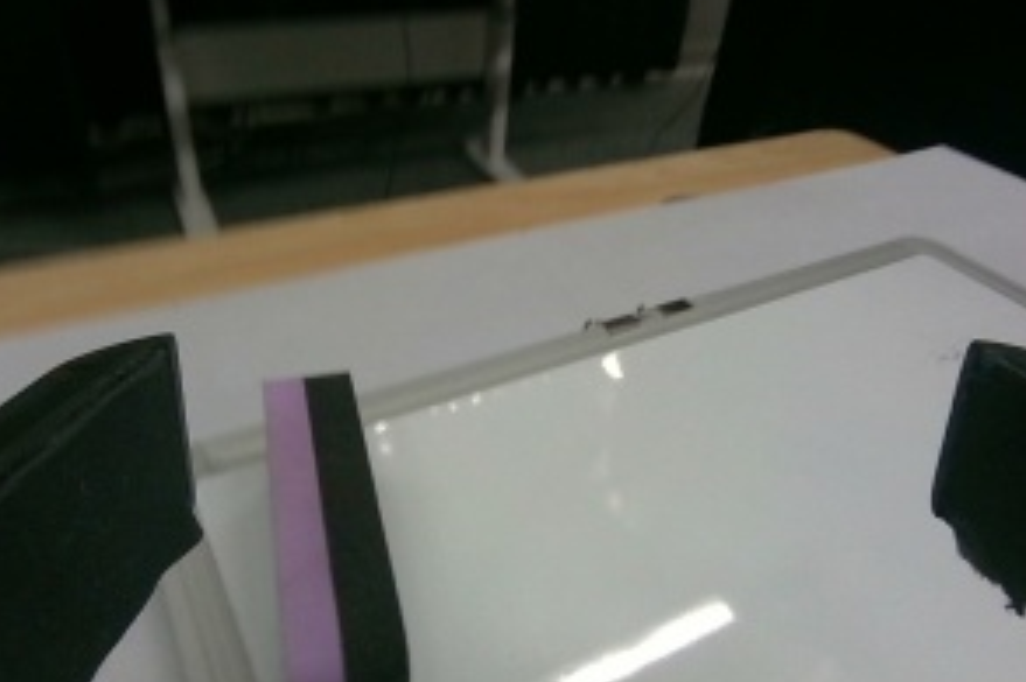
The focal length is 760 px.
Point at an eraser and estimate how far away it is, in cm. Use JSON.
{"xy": [334, 582], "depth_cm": 18.2}
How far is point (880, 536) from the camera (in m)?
0.270
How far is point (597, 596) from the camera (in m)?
0.243
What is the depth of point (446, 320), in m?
0.373
